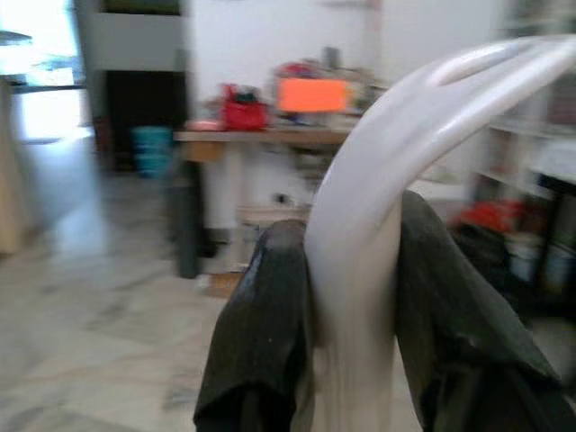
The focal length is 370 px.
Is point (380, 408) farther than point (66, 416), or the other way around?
point (66, 416)

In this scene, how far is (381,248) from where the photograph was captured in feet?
0.226

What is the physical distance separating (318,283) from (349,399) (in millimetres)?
35

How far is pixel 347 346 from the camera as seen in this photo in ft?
0.261

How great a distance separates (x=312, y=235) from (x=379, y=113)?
0.087 feet

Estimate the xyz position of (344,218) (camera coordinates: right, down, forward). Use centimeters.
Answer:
(1.0, 0.1, 6.7)

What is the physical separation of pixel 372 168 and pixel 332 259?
1.9cm

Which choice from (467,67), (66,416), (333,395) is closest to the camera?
(467,67)

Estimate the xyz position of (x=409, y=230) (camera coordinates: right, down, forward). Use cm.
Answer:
(2.5, 0.4, 7.5)

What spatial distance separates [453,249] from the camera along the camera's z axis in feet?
0.231

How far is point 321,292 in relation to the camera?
2.93 inches

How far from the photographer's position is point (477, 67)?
6.6cm

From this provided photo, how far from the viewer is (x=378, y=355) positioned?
0.270 feet

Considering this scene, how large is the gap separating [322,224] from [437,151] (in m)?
0.024

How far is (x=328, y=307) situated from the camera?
7.5 cm

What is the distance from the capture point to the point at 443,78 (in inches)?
2.63

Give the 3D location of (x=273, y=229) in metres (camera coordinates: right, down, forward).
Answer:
(-0.004, 0.004, 0.086)

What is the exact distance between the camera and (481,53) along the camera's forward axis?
0.067 meters

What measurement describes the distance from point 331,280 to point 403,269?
0.014 metres

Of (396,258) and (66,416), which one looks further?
(66,416)

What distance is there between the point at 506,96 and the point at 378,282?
0.132 ft

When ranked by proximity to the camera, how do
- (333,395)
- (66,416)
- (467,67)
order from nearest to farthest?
(467,67)
(333,395)
(66,416)
